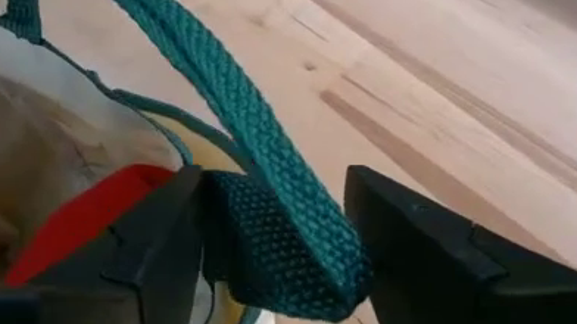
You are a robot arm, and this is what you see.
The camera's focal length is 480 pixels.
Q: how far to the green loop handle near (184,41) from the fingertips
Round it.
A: 0.04 m
